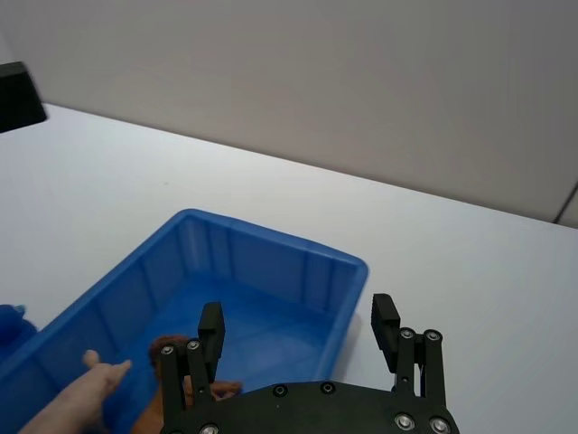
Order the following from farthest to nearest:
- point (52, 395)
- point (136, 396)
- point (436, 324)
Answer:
point (436, 324)
point (136, 396)
point (52, 395)

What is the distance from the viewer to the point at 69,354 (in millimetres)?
236

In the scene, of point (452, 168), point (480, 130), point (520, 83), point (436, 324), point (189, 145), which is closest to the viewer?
point (436, 324)

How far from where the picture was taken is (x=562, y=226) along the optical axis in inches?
17.14

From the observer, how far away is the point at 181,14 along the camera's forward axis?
492 millimetres

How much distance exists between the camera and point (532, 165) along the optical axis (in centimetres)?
42.3

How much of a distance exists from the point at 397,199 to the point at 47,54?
0.655 m

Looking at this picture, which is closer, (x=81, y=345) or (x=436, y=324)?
(x=81, y=345)

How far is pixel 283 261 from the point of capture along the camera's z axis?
0.310m

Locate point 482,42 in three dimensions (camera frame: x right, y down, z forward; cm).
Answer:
(20.8, -18.6, 37.5)

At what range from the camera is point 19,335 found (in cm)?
27.4

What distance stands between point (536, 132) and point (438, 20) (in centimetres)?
16.8

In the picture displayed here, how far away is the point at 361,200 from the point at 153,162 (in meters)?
0.307

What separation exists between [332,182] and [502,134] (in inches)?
8.42

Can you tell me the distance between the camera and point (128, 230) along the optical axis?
41.2 centimetres

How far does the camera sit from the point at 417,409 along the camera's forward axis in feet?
0.343

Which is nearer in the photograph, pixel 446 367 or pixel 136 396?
pixel 136 396

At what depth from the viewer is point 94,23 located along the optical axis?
0.553 m

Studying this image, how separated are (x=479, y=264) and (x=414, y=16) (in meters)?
0.280

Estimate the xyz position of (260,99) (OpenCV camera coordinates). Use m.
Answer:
(-0.040, -0.172, 0.518)

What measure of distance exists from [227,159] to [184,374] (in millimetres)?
426

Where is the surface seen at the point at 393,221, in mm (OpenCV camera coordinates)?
(130, 5, 438)

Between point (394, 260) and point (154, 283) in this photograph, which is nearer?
point (154, 283)
